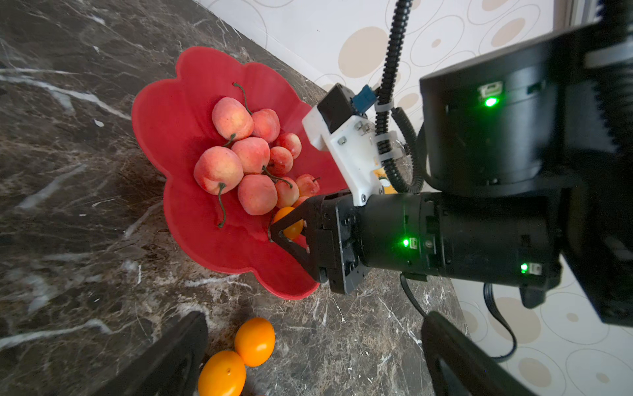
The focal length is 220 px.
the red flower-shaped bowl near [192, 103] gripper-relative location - Left 0.11 m; up 0.07 m; forward 0.16 m
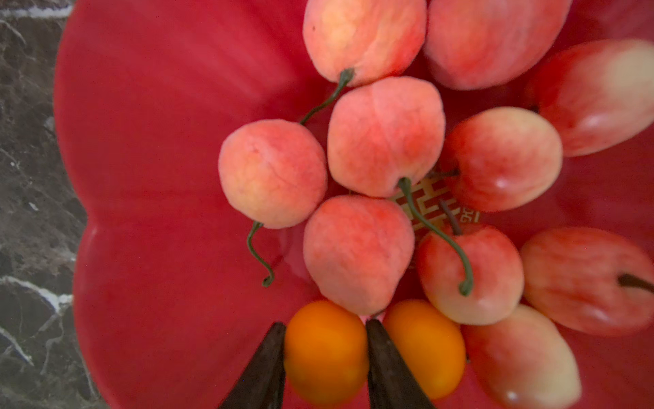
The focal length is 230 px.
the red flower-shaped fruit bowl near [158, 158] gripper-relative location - Left 0.07 m; up 0.06 m; forward 0.02 m
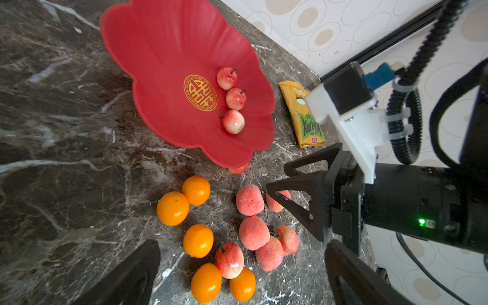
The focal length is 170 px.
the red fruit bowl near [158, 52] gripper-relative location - Left 0.12 m; up 0.10 m; forward 0.21 m
